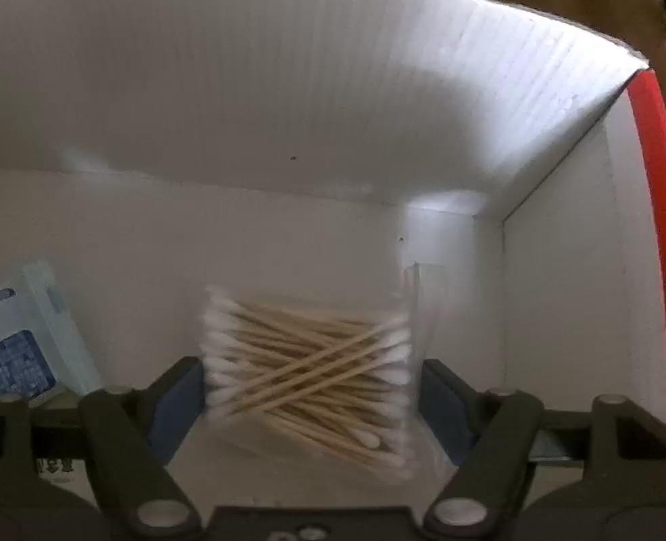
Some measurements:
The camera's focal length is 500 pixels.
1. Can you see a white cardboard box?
yes
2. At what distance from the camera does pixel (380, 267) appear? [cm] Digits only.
20.5
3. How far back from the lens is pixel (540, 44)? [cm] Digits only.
13.3
